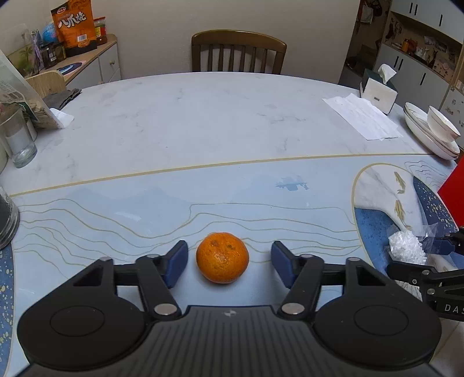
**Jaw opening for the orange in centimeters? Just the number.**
3.5

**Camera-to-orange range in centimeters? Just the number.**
13.7

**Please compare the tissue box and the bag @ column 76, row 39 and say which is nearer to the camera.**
tissue box

